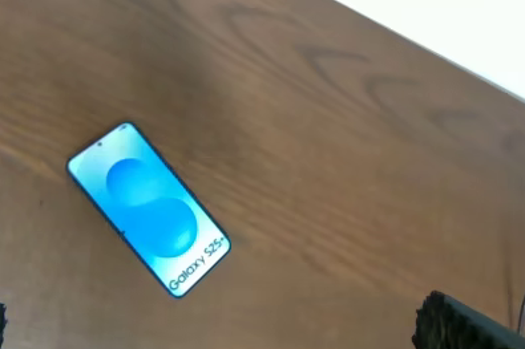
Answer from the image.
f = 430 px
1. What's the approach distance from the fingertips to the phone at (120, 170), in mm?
about 278 mm
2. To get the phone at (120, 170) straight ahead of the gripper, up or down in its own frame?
down
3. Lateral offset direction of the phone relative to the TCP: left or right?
left
